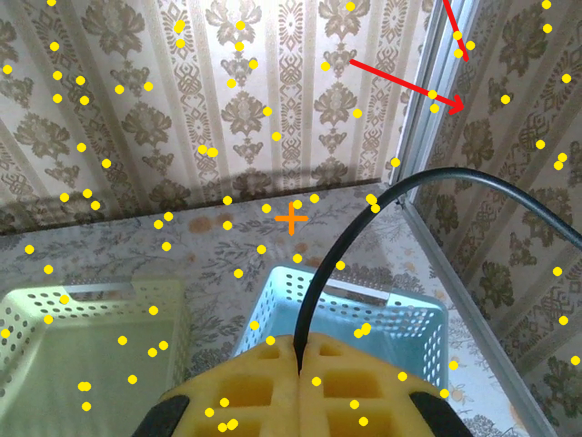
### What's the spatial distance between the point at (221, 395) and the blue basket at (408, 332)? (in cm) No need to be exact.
That's roughly 42 cm.

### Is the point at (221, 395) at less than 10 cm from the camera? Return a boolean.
True

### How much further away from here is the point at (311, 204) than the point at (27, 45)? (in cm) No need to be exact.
Around 21 cm, I think.

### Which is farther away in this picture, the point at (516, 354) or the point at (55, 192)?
Looks like the point at (55, 192).

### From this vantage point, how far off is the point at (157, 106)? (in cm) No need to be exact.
About 49 cm from the camera.

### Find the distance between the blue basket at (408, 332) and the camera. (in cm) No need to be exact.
Roughly 44 cm from the viewpoint.

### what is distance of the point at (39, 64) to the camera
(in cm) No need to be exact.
Roughly 43 cm from the viewpoint.

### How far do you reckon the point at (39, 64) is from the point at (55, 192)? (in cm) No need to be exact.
About 20 cm, straight-line.

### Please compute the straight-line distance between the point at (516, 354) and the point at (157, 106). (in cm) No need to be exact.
It comes to 59 cm.

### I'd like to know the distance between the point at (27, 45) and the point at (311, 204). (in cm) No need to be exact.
Approximately 44 cm.

